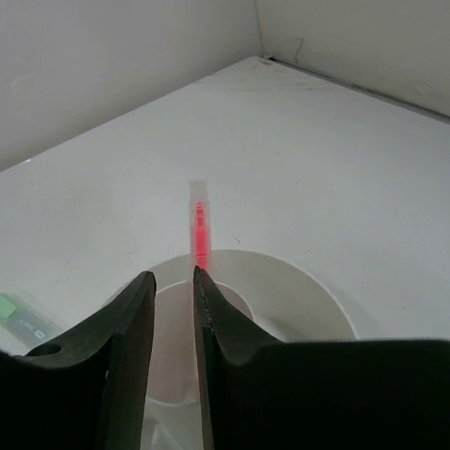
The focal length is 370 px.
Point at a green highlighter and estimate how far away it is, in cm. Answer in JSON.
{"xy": [17, 318], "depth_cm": 34.4}
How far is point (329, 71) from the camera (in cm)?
57.4
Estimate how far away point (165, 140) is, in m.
0.543
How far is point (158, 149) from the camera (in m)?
0.527
